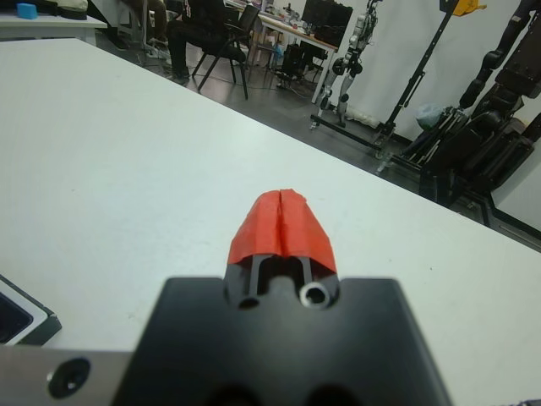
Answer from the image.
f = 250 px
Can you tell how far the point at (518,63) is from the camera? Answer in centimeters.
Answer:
The point at (518,63) sits about 104.1 cm away.
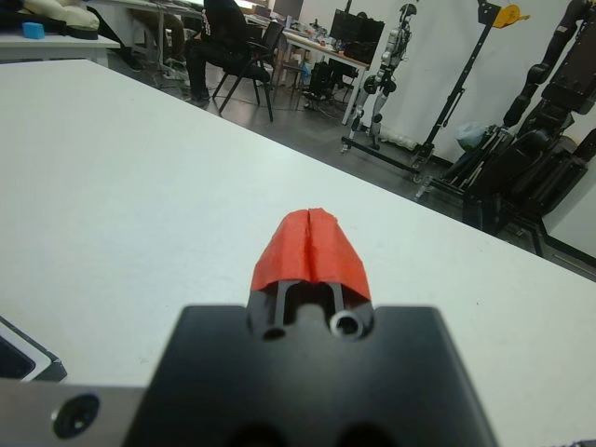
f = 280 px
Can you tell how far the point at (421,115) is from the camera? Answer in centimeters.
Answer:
The point at (421,115) sits about 272.1 cm away.
